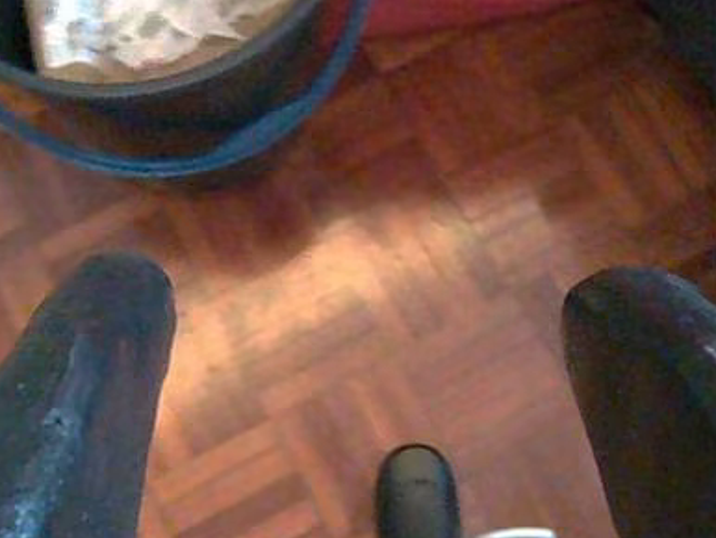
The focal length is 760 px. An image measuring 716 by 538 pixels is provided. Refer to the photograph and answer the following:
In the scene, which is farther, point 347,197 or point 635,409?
point 347,197

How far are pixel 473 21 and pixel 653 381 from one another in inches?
27.94

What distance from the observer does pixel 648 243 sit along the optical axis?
70.8 cm

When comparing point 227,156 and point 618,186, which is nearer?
point 227,156

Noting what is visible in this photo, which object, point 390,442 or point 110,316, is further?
point 390,442

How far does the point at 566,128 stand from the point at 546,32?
104 millimetres

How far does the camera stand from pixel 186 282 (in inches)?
27.01

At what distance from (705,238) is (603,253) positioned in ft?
0.32

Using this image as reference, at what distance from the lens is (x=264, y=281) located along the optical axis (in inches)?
27.09

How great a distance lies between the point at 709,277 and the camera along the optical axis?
2.303 feet

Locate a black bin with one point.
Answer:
(329, 2)

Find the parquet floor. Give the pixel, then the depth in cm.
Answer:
(273,279), 68.9 cm

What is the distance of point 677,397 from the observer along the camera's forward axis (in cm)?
7.5

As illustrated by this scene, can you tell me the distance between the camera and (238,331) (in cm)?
67.7

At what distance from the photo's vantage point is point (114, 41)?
0.59 m

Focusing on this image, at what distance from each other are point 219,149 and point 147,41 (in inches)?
4.88

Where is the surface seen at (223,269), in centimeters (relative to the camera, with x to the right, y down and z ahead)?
(-12.6, 0.1, 69.0)

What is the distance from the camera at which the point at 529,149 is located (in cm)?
72.6

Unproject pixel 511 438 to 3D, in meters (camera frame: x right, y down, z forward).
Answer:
(0.131, 0.147, 0.662)
